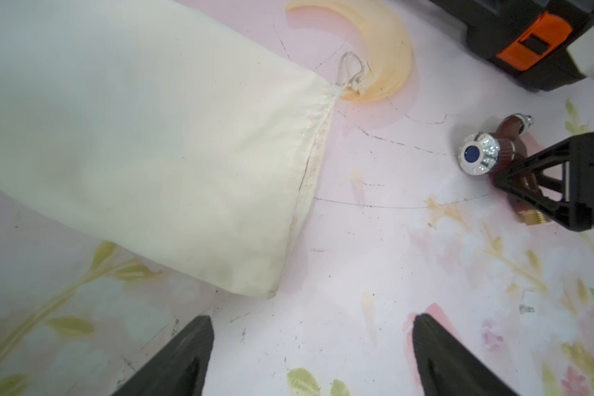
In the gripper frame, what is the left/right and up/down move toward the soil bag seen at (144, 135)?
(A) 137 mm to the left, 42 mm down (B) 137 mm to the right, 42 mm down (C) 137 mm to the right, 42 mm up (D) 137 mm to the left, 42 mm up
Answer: D
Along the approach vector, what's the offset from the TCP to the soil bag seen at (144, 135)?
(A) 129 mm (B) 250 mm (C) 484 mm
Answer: A
